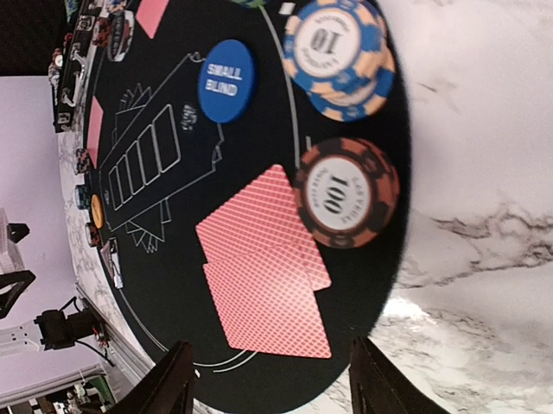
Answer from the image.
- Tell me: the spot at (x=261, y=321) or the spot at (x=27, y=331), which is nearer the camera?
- The spot at (x=261, y=321)
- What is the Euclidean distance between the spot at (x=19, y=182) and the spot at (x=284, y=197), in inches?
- Approximately 33.3 in
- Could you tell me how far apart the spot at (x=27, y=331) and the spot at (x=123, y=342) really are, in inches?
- Approximately 10.2 in
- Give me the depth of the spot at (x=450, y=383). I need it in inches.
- Approximately 3.8 in
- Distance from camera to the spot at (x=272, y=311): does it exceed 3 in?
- Yes
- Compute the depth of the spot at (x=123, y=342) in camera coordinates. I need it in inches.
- Approximately 17.0 in
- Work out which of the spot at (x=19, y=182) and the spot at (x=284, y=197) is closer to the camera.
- The spot at (x=284, y=197)
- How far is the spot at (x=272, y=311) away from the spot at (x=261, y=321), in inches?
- Approximately 0.5 in
